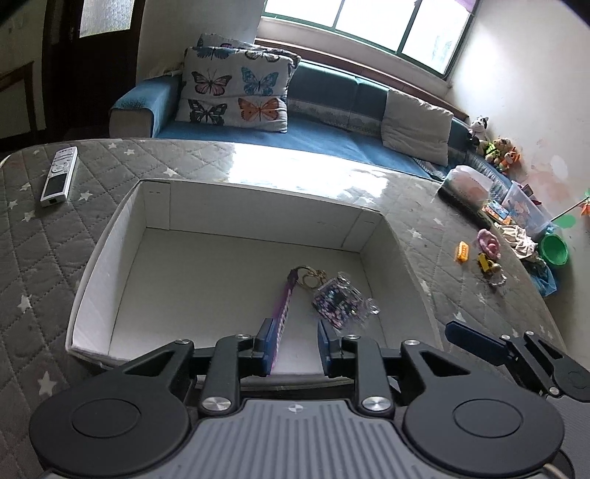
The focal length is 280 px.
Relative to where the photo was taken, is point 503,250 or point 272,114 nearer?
point 503,250

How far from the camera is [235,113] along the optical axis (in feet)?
4.062

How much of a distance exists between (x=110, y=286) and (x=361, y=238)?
27.2 cm

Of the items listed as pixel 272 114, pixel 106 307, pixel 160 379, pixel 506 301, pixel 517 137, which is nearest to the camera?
pixel 160 379

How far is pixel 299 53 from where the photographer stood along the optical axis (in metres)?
1.588

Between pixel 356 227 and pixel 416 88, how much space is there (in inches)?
90.59

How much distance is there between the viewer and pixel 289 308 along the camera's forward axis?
0.843ft

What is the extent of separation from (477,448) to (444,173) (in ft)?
6.565

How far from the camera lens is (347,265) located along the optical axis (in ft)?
1.056

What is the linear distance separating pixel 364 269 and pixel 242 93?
130.7 cm

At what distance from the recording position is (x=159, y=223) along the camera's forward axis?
271mm

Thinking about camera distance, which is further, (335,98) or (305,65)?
(335,98)

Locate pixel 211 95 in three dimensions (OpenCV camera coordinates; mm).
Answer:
(-441, -842, 1181)

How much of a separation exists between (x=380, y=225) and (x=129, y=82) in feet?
6.364

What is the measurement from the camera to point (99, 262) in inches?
6.41

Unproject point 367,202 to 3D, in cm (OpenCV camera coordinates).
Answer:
(11.7, -9.4, 44.1)

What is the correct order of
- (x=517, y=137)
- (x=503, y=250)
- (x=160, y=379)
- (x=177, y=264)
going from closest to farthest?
1. (x=160, y=379)
2. (x=177, y=264)
3. (x=503, y=250)
4. (x=517, y=137)

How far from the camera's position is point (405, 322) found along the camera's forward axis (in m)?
0.240

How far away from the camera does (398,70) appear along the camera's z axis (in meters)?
1.959

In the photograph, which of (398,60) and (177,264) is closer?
(177,264)

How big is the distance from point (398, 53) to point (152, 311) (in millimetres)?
2854

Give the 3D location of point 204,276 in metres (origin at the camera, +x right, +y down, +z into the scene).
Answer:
(-0.091, 0.018, 0.258)

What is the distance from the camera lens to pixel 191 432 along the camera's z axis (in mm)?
49
